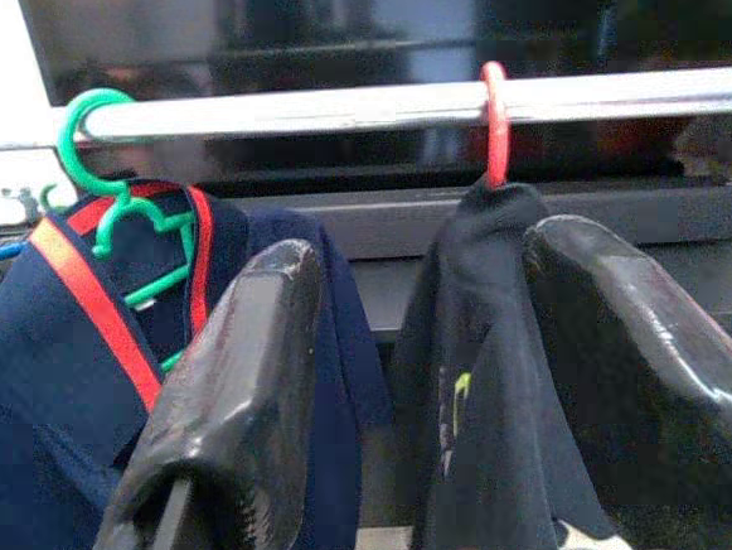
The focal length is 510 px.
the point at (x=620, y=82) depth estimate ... 26 centimetres
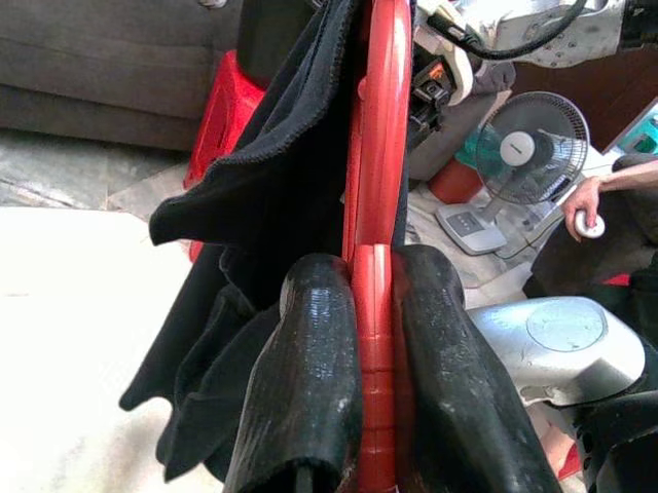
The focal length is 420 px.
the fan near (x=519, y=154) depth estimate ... 127 centimetres
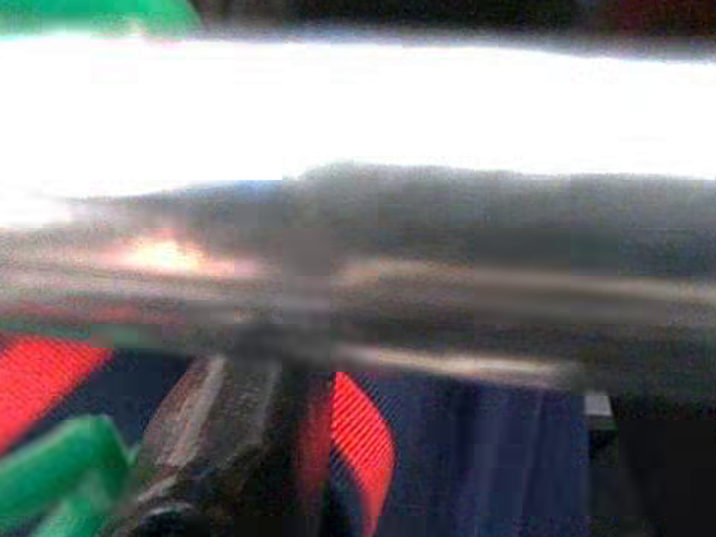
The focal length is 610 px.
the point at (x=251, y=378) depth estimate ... 7 centimetres
